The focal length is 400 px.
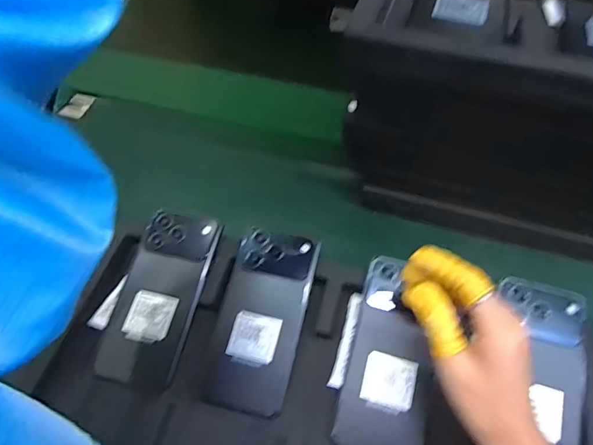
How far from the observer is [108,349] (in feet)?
1.282

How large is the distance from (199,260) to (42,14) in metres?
0.298

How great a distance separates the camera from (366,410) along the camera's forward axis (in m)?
0.347

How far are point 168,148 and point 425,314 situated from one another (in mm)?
556

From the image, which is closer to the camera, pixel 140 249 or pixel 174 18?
pixel 140 249

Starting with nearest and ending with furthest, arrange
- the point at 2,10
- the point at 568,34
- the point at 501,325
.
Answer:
the point at 2,10
the point at 501,325
the point at 568,34

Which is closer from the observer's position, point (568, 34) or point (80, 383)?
point (568, 34)

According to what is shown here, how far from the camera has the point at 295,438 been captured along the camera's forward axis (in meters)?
0.343

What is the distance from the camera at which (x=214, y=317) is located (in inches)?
15.44

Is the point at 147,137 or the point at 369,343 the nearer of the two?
the point at 369,343

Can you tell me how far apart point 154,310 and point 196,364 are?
2.54 inches

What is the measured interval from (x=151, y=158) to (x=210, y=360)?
0.422 meters

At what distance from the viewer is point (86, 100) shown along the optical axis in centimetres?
57.5

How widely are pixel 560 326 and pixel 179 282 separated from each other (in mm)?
348

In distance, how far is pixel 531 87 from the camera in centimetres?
27.6

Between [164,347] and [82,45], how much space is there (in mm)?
301

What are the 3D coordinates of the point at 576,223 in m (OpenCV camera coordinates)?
(0.275, 0.001, 0.376)

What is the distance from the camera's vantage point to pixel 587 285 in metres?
0.405

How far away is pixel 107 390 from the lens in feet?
1.247

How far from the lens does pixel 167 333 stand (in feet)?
1.281

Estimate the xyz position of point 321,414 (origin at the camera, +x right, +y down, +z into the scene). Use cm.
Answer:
(2.3, 16.1, 36.0)

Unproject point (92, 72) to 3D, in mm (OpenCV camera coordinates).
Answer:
(-288, -216, 585)

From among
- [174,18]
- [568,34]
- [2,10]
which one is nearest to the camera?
[2,10]
